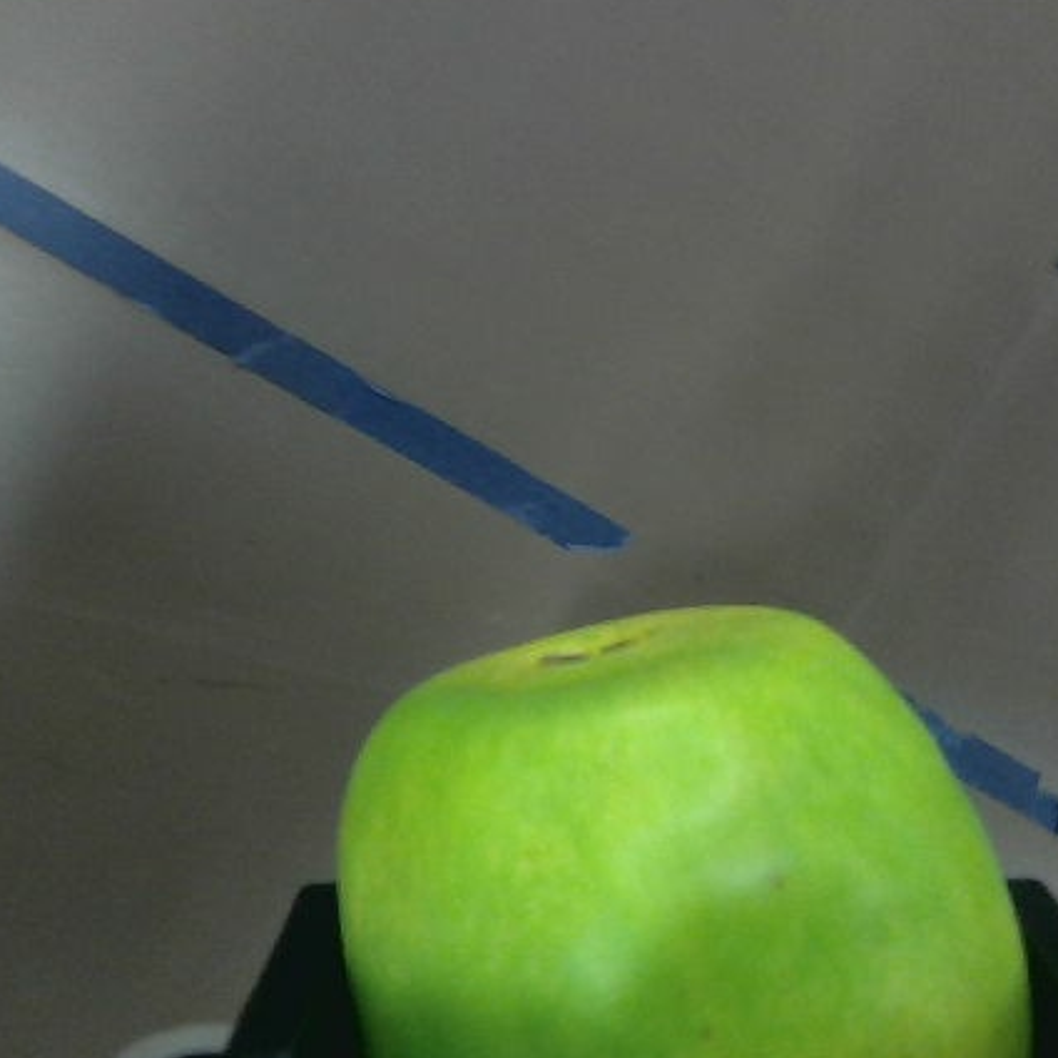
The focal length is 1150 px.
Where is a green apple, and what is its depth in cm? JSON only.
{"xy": [660, 855], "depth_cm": 12.6}
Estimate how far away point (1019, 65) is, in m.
0.236
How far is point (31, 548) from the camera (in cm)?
22.2
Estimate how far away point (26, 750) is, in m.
0.226
